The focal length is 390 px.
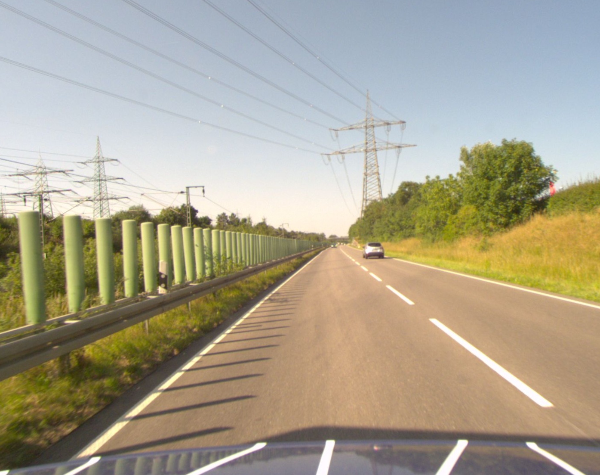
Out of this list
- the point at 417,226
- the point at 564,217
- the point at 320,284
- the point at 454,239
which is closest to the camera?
the point at 320,284

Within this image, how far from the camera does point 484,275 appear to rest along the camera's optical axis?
51.5ft

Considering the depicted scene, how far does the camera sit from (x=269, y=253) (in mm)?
19605

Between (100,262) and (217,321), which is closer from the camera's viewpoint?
(100,262)

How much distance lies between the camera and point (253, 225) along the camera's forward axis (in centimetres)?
2848

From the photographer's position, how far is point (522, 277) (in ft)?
48.1

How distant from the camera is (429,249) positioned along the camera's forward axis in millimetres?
38365

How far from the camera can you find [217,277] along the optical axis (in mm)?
10259

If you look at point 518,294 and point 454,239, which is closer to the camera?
point 518,294

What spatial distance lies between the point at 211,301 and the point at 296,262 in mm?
19831

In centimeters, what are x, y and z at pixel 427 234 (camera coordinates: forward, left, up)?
(4159, -1393, 31)

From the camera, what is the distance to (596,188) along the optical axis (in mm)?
20484

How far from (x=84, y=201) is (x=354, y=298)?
1281 inches

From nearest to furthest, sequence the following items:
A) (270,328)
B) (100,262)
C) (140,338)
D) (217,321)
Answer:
1. (100,262)
2. (140,338)
3. (270,328)
4. (217,321)

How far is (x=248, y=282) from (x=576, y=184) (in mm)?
21086

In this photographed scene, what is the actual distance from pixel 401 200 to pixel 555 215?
38830 mm

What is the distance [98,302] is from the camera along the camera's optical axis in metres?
5.58

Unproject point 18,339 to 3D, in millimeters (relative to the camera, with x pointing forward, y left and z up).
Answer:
(4288, 2900, -1061)

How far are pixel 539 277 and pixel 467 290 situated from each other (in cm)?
486

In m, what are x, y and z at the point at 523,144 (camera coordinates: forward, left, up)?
(25.92, -15.42, 6.39)

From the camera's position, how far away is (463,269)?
61.3ft

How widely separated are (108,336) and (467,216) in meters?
33.1

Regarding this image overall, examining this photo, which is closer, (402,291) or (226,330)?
(226,330)
